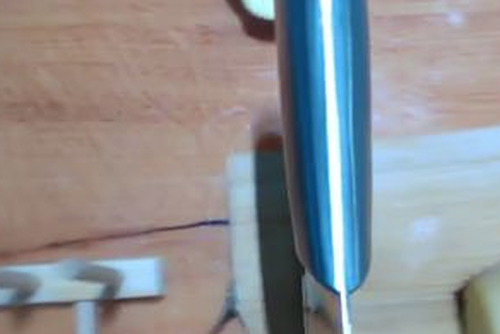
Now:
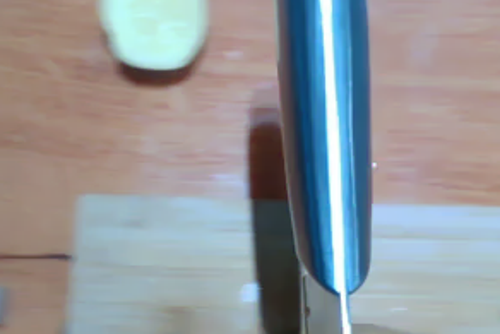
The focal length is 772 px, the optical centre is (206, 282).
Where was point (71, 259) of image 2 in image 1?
[223, 223]
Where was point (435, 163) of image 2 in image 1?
out of view
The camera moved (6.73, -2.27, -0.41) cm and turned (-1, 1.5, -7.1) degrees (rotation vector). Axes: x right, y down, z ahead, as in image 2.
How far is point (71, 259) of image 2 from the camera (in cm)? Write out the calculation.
In image 1: (223, 223)
Lens distortion: small
With the camera's turn undone = (223, 223) rotated by (1, -1.5, 7.1) degrees = (211, 211)
Disparity in x = 211 - 71 = 140 px
Pixels from centre = 211 - 206 = 5 px
Depth = (focal length · move right - pixels from centre · move ahead) / disparity = (772 · 6.73 - 5 · (-0.41)) / 140 = (5195.56 - (-2.05)) / 140 = 5197.61 / 140 = 37.1 cm
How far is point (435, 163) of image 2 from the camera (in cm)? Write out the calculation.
In image 1: out of view, so can't triangulate
Depth by eye ≈ 37.7 cm
